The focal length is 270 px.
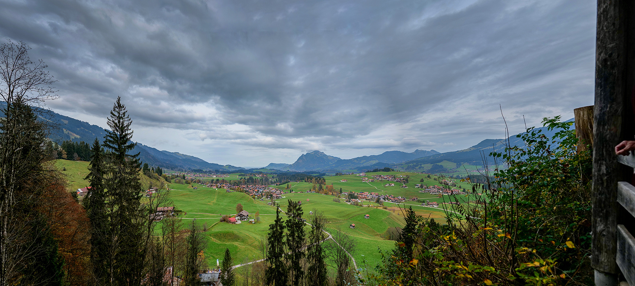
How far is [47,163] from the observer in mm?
17479

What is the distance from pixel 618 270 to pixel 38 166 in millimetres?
18074

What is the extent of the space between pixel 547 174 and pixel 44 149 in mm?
19286

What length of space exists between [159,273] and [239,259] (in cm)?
3359

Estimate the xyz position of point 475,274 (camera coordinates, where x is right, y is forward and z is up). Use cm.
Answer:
(250, 476, -209)

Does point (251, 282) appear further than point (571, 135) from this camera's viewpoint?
Yes

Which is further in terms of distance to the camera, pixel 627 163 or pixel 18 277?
pixel 18 277

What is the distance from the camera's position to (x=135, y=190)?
66.3 feet

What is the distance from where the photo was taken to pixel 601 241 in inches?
132

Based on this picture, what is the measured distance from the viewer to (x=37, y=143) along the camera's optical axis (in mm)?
10256

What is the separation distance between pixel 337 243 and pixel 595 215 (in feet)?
137

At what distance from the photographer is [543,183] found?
5.72m

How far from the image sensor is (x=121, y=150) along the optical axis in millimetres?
21135

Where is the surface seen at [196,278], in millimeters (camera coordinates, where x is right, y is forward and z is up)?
(-12765, 28119, -13740)

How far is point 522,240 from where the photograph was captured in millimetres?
4543

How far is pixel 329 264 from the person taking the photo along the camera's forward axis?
157 ft

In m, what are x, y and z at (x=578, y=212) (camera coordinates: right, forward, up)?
(4.14, 4.80, -1.08)

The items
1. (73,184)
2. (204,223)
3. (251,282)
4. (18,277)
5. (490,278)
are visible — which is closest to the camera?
(490,278)

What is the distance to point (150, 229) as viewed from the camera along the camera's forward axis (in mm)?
20562

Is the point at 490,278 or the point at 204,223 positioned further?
the point at 204,223

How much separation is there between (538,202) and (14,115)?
15892 mm

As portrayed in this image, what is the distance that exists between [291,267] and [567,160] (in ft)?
96.3

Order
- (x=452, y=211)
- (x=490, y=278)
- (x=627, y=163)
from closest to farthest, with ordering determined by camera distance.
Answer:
(x=627, y=163) < (x=490, y=278) < (x=452, y=211)
